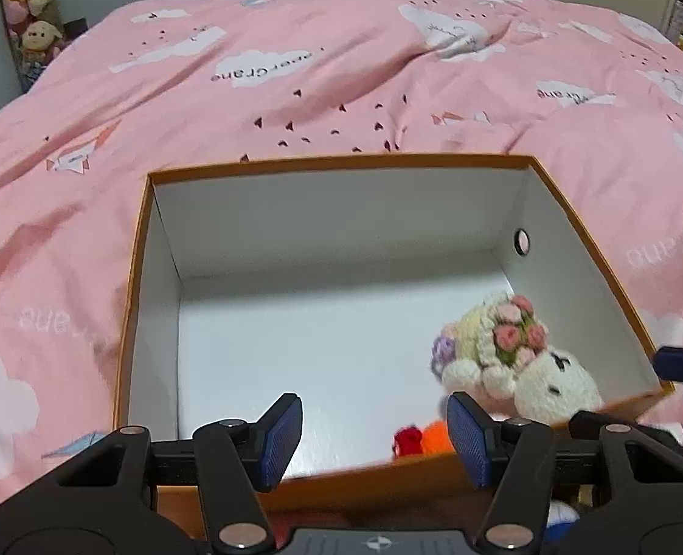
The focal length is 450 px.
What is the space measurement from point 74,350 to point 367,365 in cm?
21.4

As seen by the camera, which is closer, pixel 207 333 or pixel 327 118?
pixel 207 333

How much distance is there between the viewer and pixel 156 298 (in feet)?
0.95

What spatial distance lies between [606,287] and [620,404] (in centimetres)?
9.2

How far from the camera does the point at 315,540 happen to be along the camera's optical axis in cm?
6.0

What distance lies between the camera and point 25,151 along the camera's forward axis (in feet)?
1.64

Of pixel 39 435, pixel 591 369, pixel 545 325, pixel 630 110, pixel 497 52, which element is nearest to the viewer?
pixel 39 435

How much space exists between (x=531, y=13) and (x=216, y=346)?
1.20 m

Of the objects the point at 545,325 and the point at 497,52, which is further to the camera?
the point at 497,52

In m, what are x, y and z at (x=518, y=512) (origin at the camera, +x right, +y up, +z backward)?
(0.028, -0.038, -0.062)

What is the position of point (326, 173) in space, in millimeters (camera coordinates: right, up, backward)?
(-11, 74, -320)

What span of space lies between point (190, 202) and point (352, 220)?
0.13m

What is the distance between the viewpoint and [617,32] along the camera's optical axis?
0.99 metres

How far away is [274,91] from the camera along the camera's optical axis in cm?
53.4

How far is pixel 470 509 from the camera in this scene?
26.9 centimetres

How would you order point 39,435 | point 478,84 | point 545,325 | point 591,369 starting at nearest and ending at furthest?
point 39,435 < point 591,369 < point 545,325 < point 478,84

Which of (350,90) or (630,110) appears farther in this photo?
(350,90)

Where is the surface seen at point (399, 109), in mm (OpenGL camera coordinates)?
(73, 221, -564)

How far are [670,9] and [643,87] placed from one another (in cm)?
190.5

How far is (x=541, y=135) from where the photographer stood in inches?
17.54

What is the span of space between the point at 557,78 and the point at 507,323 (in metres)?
0.65

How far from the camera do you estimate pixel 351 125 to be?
52.2 centimetres

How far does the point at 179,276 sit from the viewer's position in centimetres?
37.5
